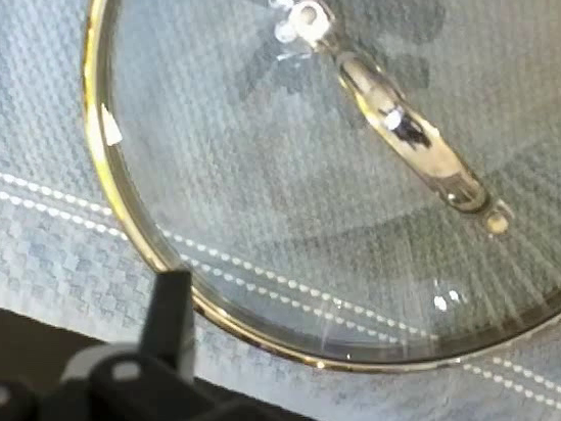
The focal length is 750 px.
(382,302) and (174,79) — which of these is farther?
(382,302)

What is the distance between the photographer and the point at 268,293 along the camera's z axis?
0.349 m

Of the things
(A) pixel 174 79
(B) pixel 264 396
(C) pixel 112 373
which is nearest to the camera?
(C) pixel 112 373

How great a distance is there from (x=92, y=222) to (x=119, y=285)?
0.110ft

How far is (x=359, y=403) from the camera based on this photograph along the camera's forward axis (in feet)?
1.217

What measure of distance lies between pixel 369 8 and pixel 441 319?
0.484 ft

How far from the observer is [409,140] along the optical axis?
0.810ft

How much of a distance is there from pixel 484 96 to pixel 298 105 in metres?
0.077

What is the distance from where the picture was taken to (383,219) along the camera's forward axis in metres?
0.334

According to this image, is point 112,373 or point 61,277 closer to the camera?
point 112,373

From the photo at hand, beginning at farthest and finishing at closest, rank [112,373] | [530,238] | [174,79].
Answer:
1. [530,238]
2. [174,79]
3. [112,373]

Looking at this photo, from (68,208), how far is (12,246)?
3.3cm

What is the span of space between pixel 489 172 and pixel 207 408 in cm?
25.0

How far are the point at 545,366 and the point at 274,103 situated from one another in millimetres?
182

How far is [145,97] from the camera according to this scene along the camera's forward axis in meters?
0.313

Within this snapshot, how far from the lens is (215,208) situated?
332 mm

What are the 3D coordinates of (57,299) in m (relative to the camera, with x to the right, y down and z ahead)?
(-0.105, 0.042, 0.348)

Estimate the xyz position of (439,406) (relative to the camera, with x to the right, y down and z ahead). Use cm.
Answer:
(7.9, 9.7, 37.1)

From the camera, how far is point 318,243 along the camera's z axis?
0.339 m

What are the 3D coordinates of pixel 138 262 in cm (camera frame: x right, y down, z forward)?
(-6.6, 2.4, 34.3)

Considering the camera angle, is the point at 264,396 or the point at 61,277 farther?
the point at 264,396

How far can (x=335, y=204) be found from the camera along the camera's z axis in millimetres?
331

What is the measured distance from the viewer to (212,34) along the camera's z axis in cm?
30.3
